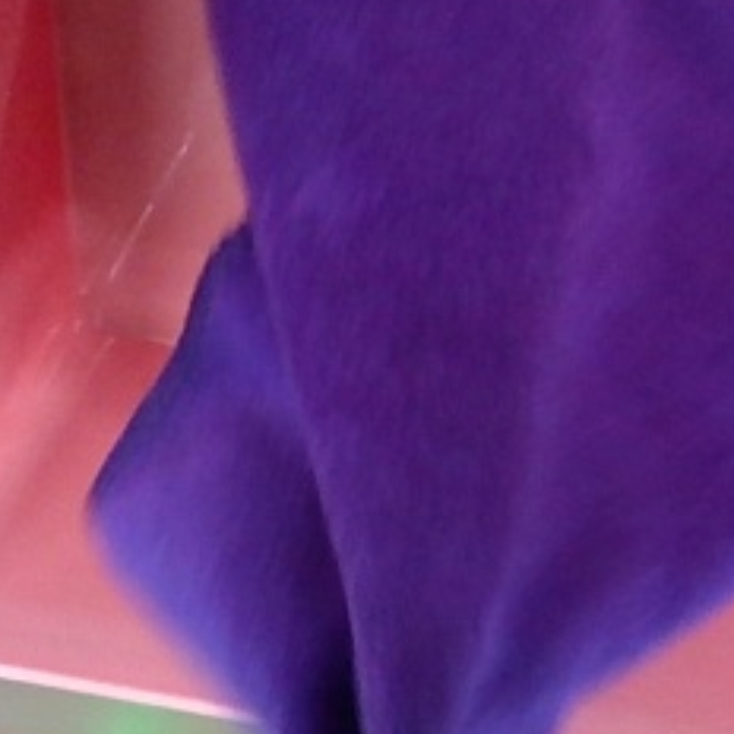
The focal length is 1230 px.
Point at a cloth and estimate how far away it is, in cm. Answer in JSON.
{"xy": [574, 321], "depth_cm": 16.8}
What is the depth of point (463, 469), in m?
0.149
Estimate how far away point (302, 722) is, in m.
0.148
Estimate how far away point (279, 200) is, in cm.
16.4
